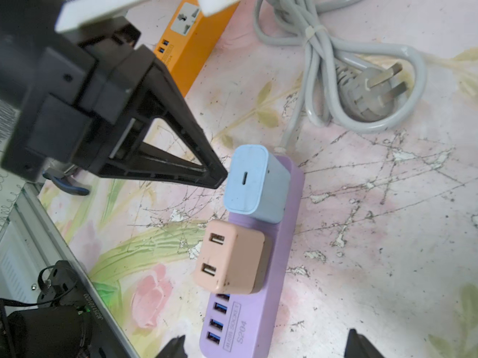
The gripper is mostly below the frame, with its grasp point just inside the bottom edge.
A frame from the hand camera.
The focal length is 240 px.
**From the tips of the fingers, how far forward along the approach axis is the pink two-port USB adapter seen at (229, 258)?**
5.6 cm.

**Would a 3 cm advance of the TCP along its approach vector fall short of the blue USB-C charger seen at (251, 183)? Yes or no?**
Yes.

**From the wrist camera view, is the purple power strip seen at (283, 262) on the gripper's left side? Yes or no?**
No.

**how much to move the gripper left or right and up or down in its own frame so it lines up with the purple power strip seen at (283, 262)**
1.4 cm right and 3.6 cm down.

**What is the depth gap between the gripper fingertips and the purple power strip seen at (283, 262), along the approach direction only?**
9.9 cm.

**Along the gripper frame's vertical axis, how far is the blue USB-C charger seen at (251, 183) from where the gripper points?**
3.5 cm up.

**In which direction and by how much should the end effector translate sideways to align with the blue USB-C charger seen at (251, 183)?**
0.9 cm left.

